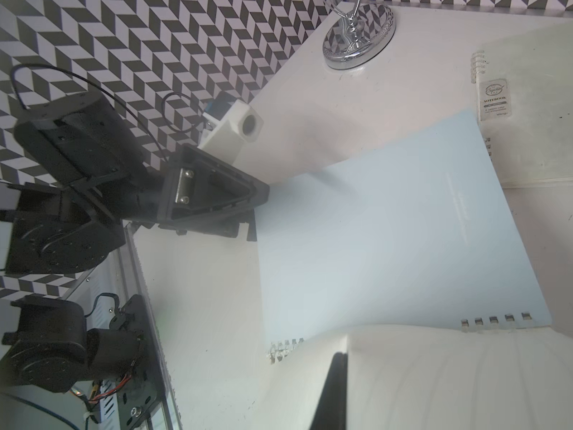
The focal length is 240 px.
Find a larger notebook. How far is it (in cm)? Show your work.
Location: (390, 239)
Endpoints: (257, 237), (512, 218)
Apparent span = sqrt((512 - 257)^2 + (237 - 218)^2) = 256 px
Real span: about 24.3 cm
Distance from the camera = focal length * real span / apparent span = 240 * 24.3 / 256 = 22.8 cm
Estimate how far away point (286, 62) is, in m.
0.540
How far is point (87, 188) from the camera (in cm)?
21.2
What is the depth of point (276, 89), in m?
0.514
